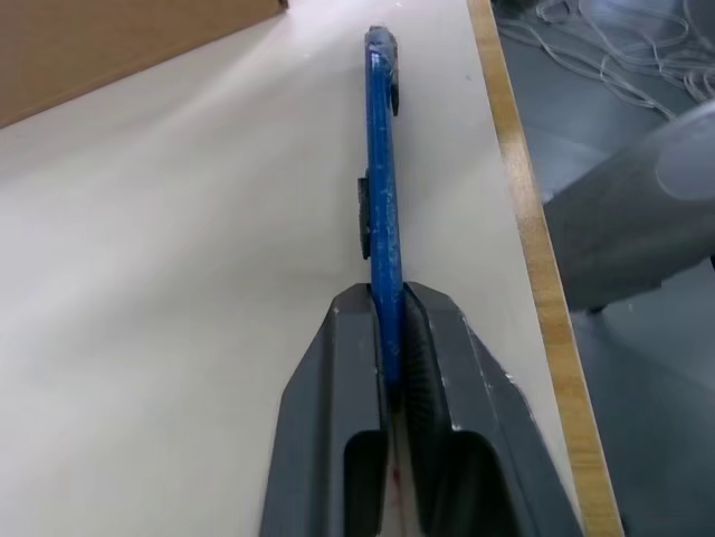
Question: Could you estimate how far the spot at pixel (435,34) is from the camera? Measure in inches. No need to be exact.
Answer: Approx. 6 in

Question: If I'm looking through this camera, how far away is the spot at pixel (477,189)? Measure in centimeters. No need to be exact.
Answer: Approx. 11 cm

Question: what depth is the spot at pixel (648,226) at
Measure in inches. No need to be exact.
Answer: Approx. 10 in

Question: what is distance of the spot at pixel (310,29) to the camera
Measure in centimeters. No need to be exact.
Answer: Approx. 16 cm

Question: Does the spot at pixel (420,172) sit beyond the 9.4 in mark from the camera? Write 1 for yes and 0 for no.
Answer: 0

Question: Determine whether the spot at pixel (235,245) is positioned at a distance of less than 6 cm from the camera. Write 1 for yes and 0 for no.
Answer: 0

